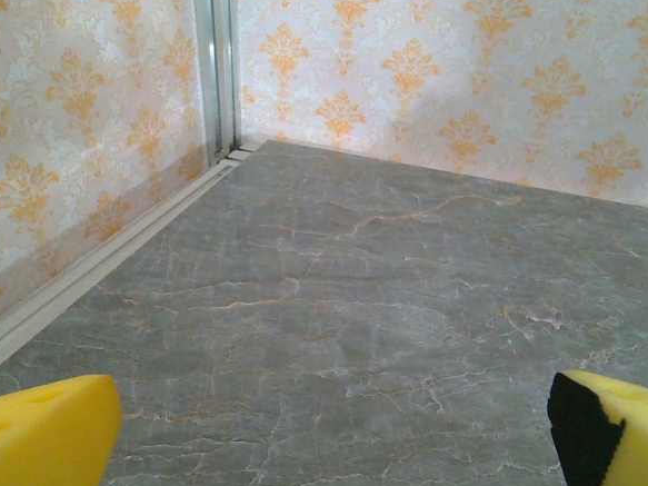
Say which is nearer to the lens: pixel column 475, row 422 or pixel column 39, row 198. pixel column 475, row 422
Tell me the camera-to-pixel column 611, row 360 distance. 26.1 centimeters
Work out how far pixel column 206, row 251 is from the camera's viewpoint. 32.8 centimeters
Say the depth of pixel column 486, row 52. 42.3 centimeters
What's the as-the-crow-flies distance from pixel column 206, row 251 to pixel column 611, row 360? 27.7 centimeters
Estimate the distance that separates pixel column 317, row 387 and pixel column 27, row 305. 20.0 centimeters
